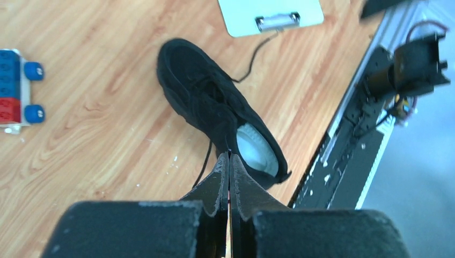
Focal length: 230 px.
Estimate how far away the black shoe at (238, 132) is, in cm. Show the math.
Real size ≈ 26.2 cm
Opposite edges: (160, 49), (284, 180)
Apparent size = √((284 - 160)² + (180 - 49)²) = 180 px
Distance from the camera = focal length · real size / apparent size = 230 · 26.2 / 180 = 33.5 cm
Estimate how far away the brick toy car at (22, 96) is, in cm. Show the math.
Real size ≈ 9.8 cm
Opposite edges: (22, 57), (22, 126)
Apparent size = 126 - 57 = 69 px
Distance from the camera = focal length · real size / apparent size = 230 · 9.8 / 69 = 32.7 cm
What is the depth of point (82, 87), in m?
0.36
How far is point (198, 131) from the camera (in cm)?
39.8
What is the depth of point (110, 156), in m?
0.36
